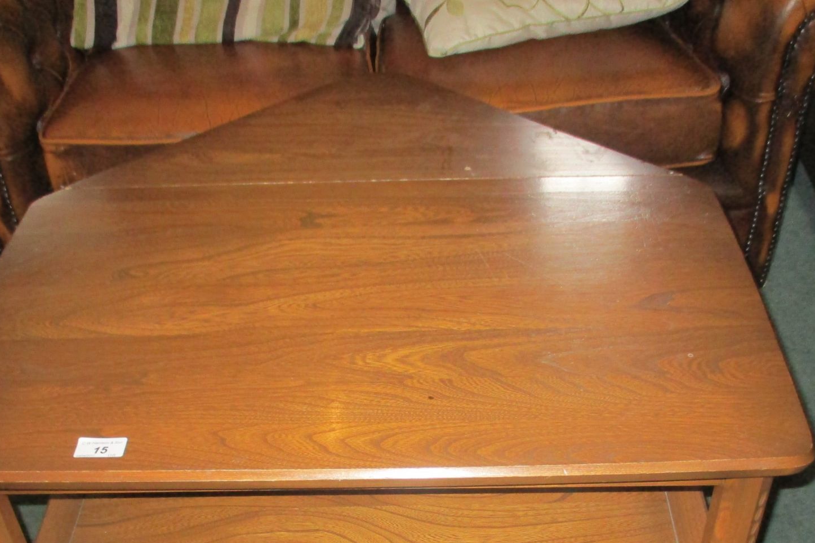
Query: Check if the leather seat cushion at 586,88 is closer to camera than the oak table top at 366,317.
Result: no
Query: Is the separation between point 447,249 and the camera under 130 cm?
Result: no
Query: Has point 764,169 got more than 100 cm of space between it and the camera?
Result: yes
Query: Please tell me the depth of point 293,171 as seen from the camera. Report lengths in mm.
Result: 2018
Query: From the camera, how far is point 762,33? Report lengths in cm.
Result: 231.6
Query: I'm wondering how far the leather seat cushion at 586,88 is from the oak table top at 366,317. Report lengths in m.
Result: 0.824
